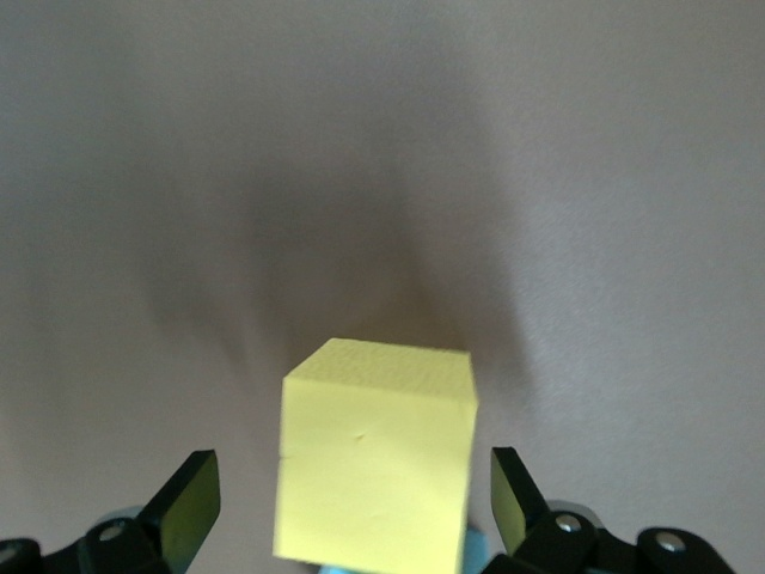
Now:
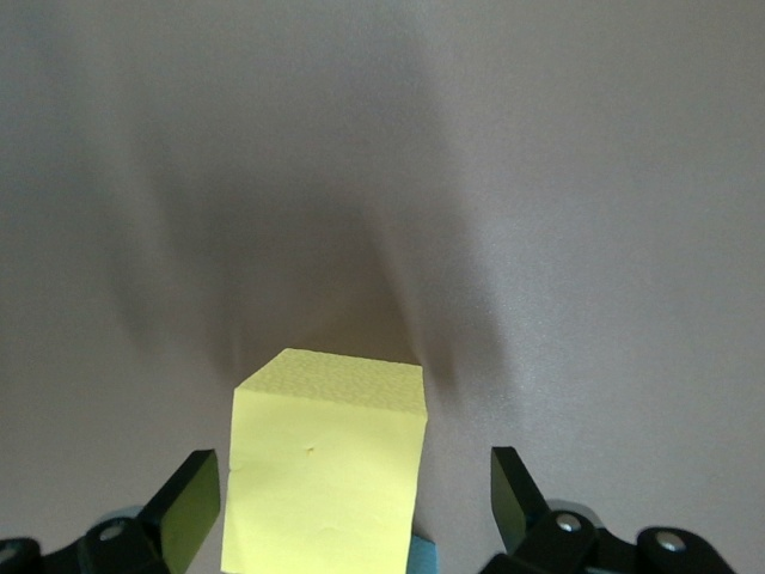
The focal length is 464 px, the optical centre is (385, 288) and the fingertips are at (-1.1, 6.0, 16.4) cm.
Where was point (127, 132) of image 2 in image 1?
[174, 128]
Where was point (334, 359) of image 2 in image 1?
[380, 347]
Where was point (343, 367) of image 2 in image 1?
[390, 356]
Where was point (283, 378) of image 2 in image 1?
[331, 367]
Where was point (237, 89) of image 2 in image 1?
[279, 80]
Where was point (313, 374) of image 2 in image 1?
[360, 363]
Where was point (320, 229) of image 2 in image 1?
[364, 218]
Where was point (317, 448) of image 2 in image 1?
[365, 436]
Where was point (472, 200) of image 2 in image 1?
[519, 184]
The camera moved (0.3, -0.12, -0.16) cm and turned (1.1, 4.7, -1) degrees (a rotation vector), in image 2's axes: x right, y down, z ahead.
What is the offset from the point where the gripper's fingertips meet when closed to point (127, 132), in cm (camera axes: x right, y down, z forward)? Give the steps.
Same point in image 1: (174, 128)
Lens distortion: small
Without the rotation = (174, 128) rotated by (-1.1, -4.7, 1) degrees = (131, 127)
Parallax in y = 127 - 132 = -5 px, too small to triangulate
Estimated depth ≈ 19.6 cm
Right of the camera ≈ -11.0 cm
Down from the camera ≈ -6.7 cm
Offset = (right, down, depth) - fingertips = (-11.0, -6.7, 19.6) - (-1.1, 6.0, 16.4) = (-9.9, -12.7, 3.2) cm
Would closing now pinch that exact spot? no
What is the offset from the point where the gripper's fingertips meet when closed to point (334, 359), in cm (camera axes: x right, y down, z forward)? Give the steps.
Same point in image 1: (380, 347)
Lens distortion: small
Without the rotation = (380, 347) rotated by (-1.1, -4.7, 1) degrees = (341, 356)
Parallax in x = 341 - 334 = 7 px, too small to triangulate
Estimated depth ≈ 19.1 cm
Right of the camera = (x - centre x) × depth / focal length = (334 - 385) × 19.1 / 464 = -2.1 cm
Down from the camera = (y - centre y) × depth / focal length = (359 - 288) × 19.1 / 464 = 2.9 cm
Offset = (right, down, depth) - fingertips = (-2.1, 2.9, 19.1) - (-1.1, 6.0, 16.4) = (-1.0, -3.1, 2.7) cm
Would closing now pinch that exact spot? no
